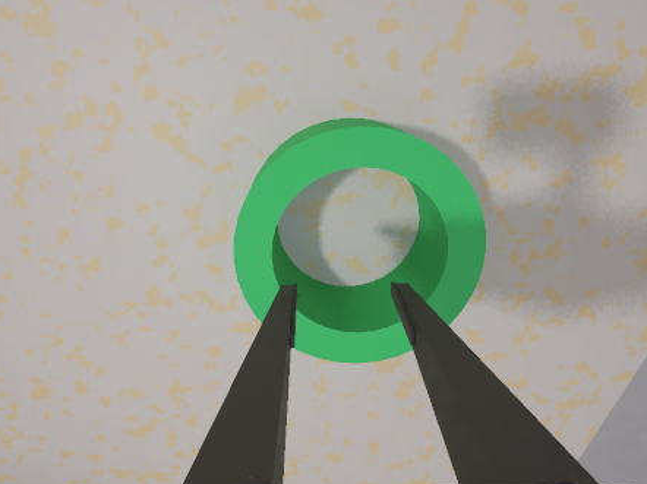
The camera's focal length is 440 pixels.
Estimate the distance between the camera and pixel <574, 180>. (in inches)
9.2

Which one is deeper in the image, pixel <524, 382> or pixel <526, 100>?
pixel <524, 382>

which one closer to camera, pixel <580, 123> or pixel <119, 3>?
pixel <119, 3>

